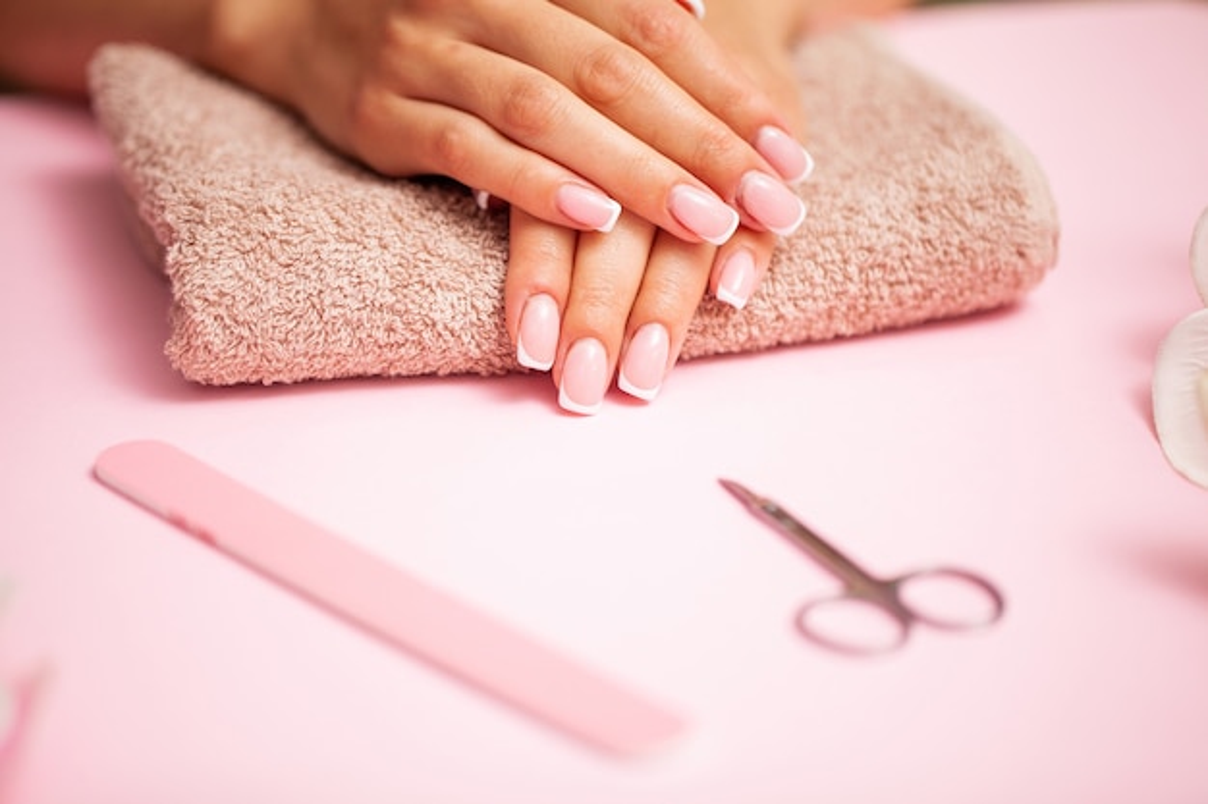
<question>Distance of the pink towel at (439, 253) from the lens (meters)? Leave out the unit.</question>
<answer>0.508</answer>
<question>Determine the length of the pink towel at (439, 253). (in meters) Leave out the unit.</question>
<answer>0.254</answer>
